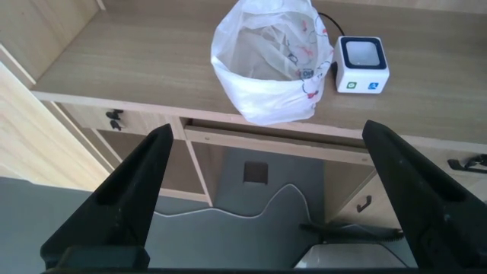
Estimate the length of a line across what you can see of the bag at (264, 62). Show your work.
Physical size ~ 21.9 cm
Edge pixels: (211, 62), (329, 62)
Size in pixels = 329 - 211 = 118 px
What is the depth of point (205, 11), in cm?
70.9
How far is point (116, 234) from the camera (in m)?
0.077
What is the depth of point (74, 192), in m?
1.159
